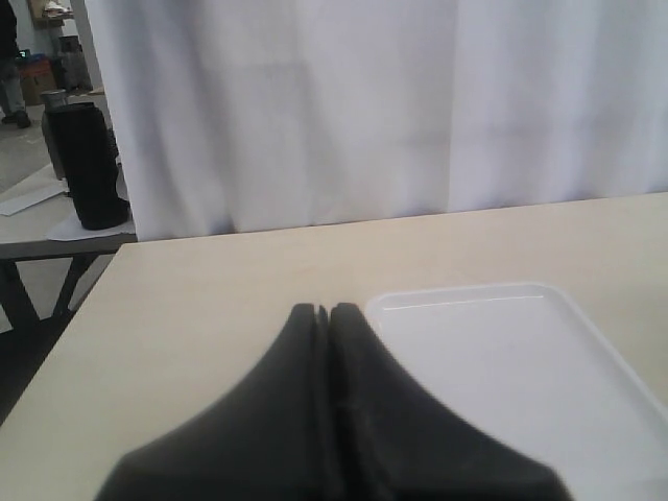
Say whether the point at (315, 285) is located less than 27 centimetres from the camera that shot this.
Answer:
No.
Please tell me the depth of the point at (117, 405) as seen from the camera. I need it in centimetres.
Answer:
It's about 43.9 centimetres away.
How far away does the point at (384, 231) sit from the point where this was shot? I need it in centimetres.
Answer:
I'd estimate 71.1 centimetres.
If I'm looking through this camera, how far away is the point at (484, 318)? I need it in centimetres.
Answer:
Its depth is about 50.3 centimetres.
Tell me the distance between the camera and the point at (563, 425). I need it in centimetres.
Answer:
37.8 centimetres, roughly.
Say the depth of the point at (245, 37). I need it in centimetres.
Answer:
I'd say 61.4 centimetres.
How far is the point at (529, 360) from me, looking through this camera? I need it in centimetres.
Answer:
Approximately 44.5 centimetres.
